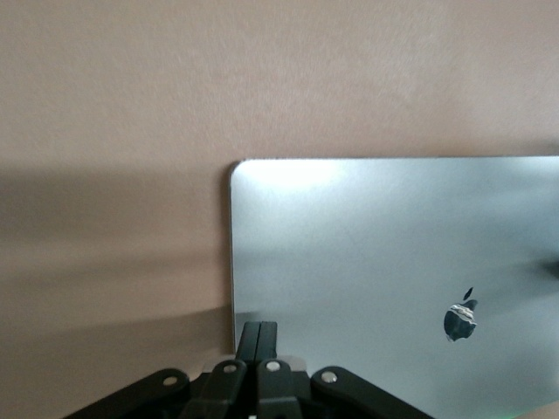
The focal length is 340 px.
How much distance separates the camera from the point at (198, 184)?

0.16 meters.

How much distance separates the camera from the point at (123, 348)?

0.16 meters.

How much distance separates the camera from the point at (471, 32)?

0.20 meters.

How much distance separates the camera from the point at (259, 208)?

0.17 meters.

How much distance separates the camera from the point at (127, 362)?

0.17 meters.

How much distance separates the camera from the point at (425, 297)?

0.22 meters.

